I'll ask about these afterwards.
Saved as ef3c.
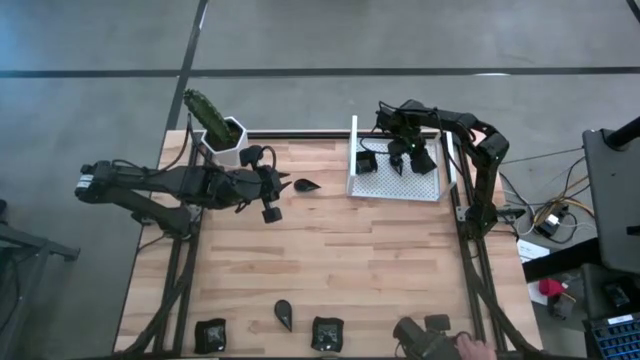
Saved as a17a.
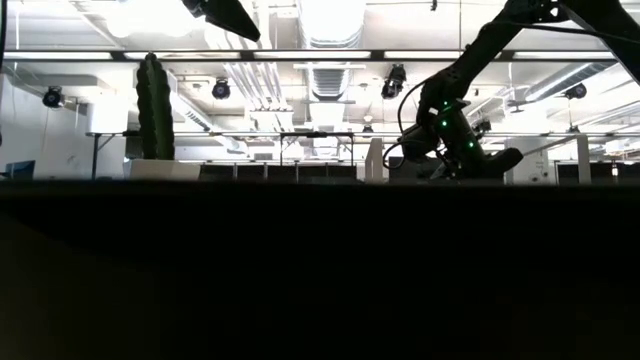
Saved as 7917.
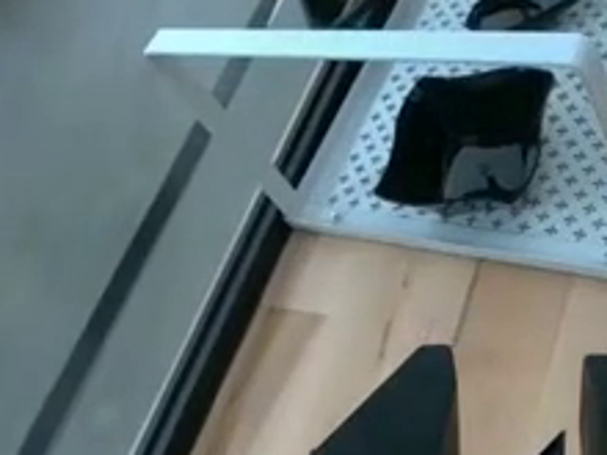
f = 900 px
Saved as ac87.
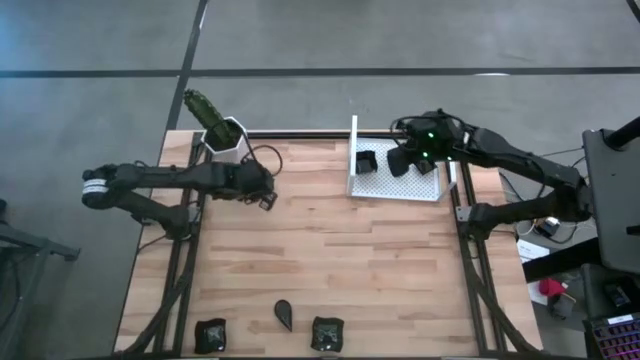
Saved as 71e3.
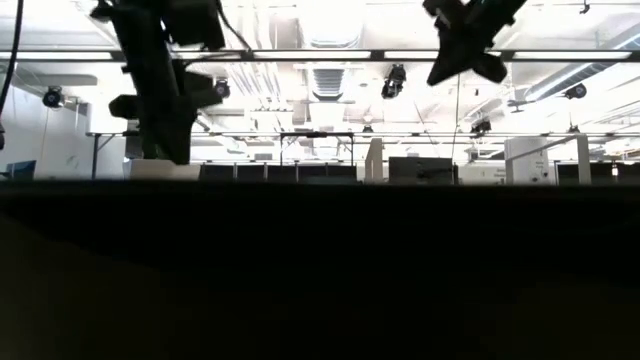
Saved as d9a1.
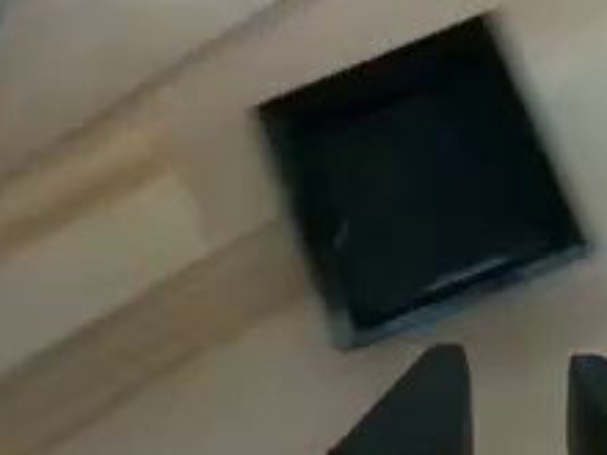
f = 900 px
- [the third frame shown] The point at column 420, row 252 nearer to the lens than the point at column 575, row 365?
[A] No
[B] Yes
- [A] No
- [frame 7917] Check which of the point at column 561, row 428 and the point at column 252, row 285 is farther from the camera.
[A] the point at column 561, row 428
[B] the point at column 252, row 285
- [B] the point at column 252, row 285
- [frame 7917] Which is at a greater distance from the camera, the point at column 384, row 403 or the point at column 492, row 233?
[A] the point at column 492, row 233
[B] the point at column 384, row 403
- [A] the point at column 492, row 233
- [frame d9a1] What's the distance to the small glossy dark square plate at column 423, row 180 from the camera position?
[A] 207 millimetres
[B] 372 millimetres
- [A] 207 millimetres
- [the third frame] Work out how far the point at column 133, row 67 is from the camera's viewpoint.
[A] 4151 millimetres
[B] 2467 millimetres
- [B] 2467 millimetres
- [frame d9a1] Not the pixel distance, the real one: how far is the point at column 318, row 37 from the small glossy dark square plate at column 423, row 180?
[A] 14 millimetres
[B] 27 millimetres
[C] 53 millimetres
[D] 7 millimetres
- [C] 53 millimetres
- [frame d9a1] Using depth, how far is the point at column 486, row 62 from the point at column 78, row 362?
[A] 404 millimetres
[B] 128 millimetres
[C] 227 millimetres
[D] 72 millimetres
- [B] 128 millimetres
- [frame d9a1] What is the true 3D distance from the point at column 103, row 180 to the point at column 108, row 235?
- 15 millimetres.
